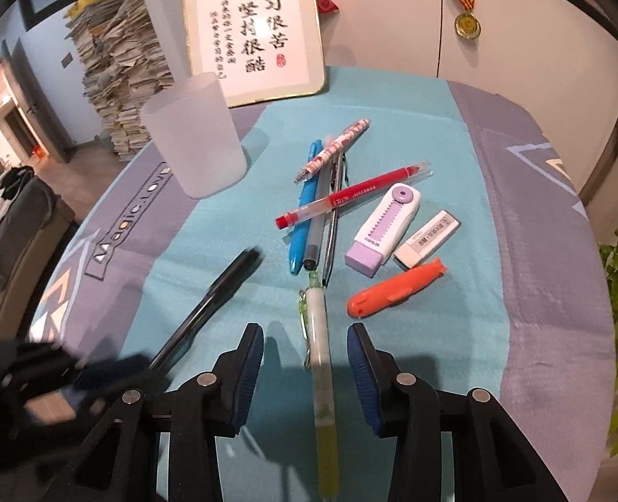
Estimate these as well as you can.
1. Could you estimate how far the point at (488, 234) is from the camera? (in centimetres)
Approx. 16.3 cm
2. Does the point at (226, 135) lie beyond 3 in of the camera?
Yes
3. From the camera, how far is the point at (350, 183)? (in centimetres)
Approx. 20.5 cm
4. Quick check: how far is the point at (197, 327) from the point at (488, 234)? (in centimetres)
Approx. 21.5 cm
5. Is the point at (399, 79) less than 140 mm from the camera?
No
